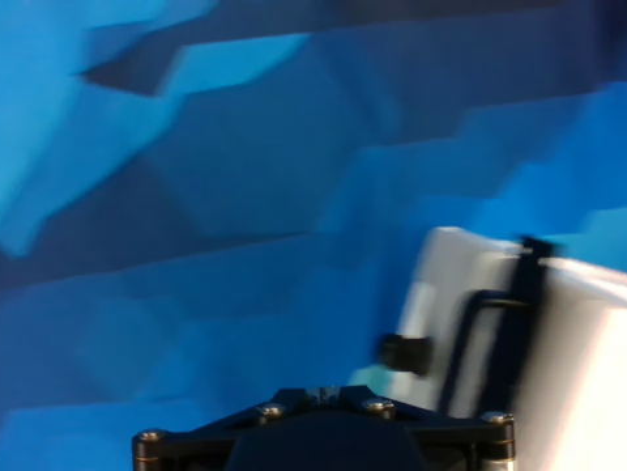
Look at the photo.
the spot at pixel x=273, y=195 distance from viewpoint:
16.5 in.
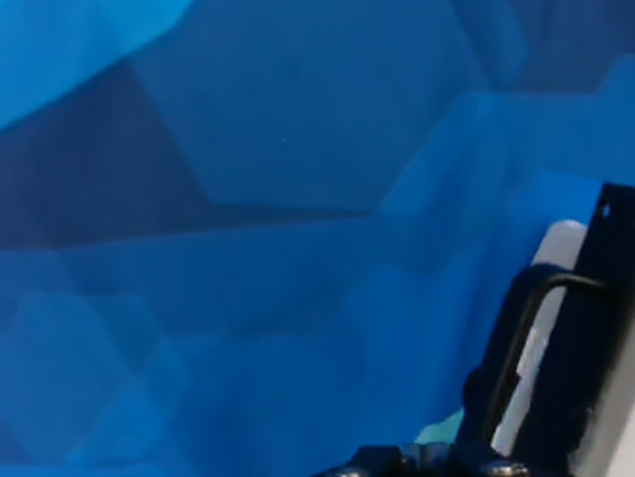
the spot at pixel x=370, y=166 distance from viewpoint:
16.1 in.
